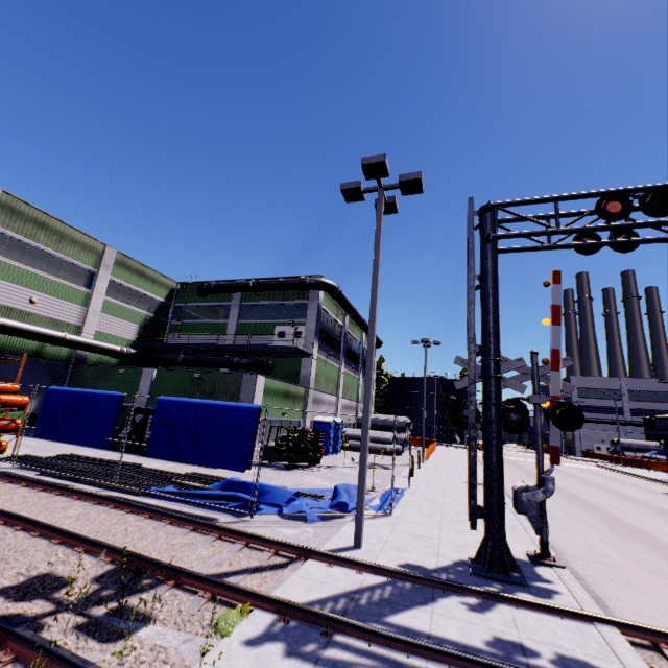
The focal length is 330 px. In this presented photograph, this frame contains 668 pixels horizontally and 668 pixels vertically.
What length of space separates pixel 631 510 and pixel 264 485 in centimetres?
1825

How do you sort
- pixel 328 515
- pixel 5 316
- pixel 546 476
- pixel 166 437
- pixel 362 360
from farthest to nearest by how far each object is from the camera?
pixel 362 360 > pixel 5 316 > pixel 166 437 > pixel 328 515 > pixel 546 476

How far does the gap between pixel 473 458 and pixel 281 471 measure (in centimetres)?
1265

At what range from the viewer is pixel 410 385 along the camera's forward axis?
219 feet

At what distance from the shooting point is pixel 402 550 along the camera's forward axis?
7902 millimetres

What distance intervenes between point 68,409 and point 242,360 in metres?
14.8

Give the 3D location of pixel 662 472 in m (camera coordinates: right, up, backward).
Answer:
(41.46, -17.47, -42.19)

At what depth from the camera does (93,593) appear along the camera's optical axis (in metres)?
5.22

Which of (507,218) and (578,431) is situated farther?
(578,431)

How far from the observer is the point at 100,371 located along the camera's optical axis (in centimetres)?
2438

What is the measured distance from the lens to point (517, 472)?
28.5m

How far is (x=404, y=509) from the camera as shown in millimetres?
11625

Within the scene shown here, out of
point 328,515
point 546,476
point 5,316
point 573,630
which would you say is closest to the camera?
point 573,630

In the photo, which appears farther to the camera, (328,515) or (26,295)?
(26,295)

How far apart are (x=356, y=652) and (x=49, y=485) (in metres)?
10.3

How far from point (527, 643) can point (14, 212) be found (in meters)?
31.8

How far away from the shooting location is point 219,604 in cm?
519

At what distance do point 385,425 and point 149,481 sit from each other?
28667mm

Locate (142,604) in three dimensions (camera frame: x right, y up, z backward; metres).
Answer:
(-2.90, -4.10, -5.05)

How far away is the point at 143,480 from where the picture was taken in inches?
472

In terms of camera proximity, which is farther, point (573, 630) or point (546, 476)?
point (546, 476)

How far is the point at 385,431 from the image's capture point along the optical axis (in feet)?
121

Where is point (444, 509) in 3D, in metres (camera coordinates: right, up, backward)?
(4.00, -6.39, -12.14)
